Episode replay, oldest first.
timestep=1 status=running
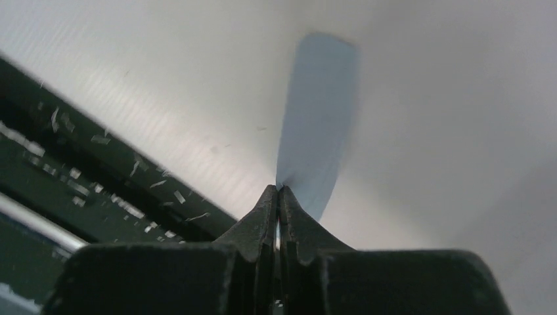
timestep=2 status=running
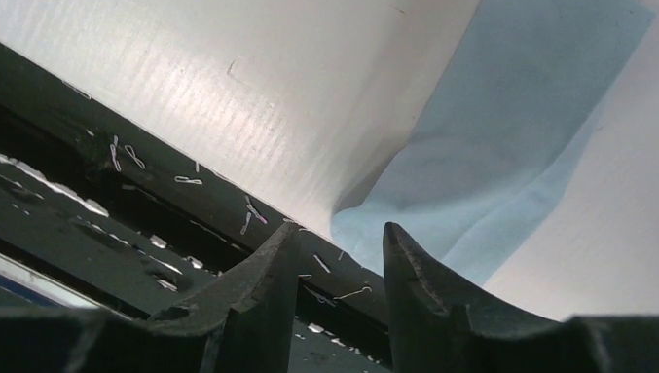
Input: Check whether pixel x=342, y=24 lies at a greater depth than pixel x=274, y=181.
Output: no
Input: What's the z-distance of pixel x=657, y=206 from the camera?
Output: 16 cm
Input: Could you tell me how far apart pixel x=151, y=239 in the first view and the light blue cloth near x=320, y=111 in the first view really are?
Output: 16 cm
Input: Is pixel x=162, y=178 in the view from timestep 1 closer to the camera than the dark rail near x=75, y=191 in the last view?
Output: no
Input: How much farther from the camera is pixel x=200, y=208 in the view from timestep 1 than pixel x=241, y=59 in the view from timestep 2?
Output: 8 cm
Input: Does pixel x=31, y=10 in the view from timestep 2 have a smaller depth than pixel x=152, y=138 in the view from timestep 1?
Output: yes
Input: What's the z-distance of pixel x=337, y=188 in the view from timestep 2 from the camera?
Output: 17 cm
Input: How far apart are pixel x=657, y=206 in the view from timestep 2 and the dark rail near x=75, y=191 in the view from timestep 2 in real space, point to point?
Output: 24 cm
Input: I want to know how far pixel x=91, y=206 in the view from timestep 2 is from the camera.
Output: 18 cm
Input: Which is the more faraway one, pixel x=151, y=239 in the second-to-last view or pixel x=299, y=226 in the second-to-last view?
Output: pixel x=151, y=239 in the second-to-last view
